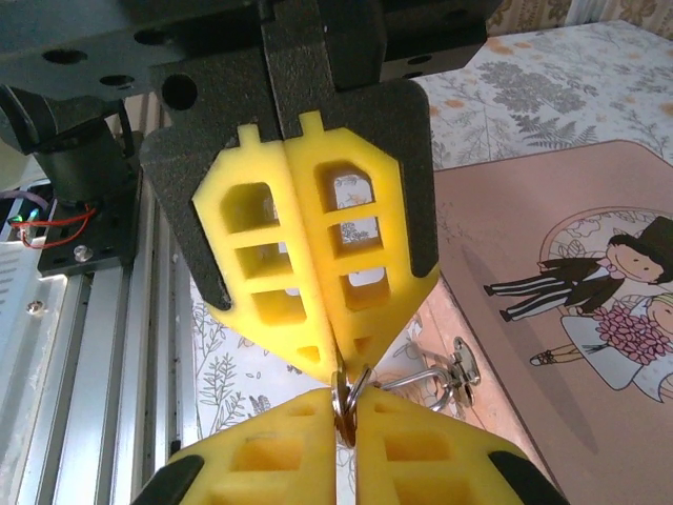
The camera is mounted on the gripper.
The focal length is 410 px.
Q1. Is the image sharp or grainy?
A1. It is fairly clear overall, though a little soft and grainy.

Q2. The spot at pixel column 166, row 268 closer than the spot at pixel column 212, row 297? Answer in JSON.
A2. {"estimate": false}

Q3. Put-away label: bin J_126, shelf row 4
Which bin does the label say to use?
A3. Bin J_126

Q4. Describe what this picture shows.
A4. Two pairs of yellow slotted gripper fingers meet at some small metal rings, above a table with a floral cover, a pink mat with a cartoon bride and groom, and a metal rail on the left.

